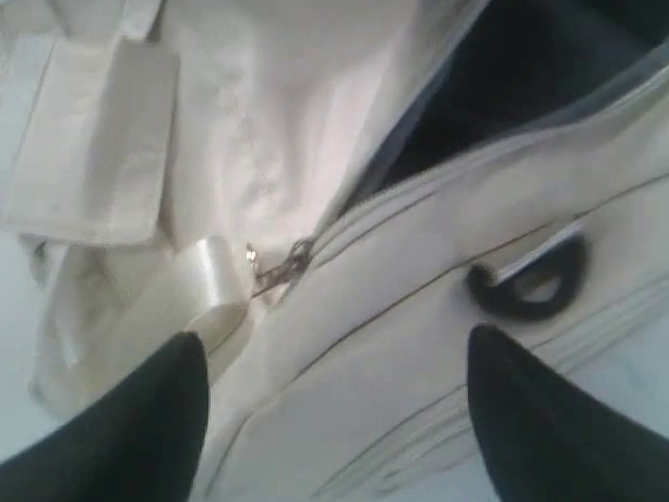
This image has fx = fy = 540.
what is distance between the spot at (130, 428) and the spot at (11, 351)
Give it in millimetres. A rough figure will do. Don't use digits.
two hundred eighty millimetres

Please determine whether the spot at (577, 468) is closer to the camera than the spot at (3, 369).
yes

Which of these two is further from the camera: the spot at (121, 488), the spot at (100, 389)?
the spot at (100, 389)

I'd like to know the distance between the spot at (100, 389) and the spot at (121, 488). Give it in millimetres. A rough figure will do. Don't use digits.
two hundred eighteen millimetres

If I'm looking through this camera, how far away is the spot at (11, 351)? Give it in millimetres. A rough figure will do. Don't use digits.
three hundred thirteen millimetres

camera to the spot at (203, 421) longer than camera to the spot at (130, 428)?
yes

What distance separates the spot at (203, 421) from the spot at (577, 468)? Give it in millimetres. A rough figure will do. Don't use digits.
seventy-four millimetres

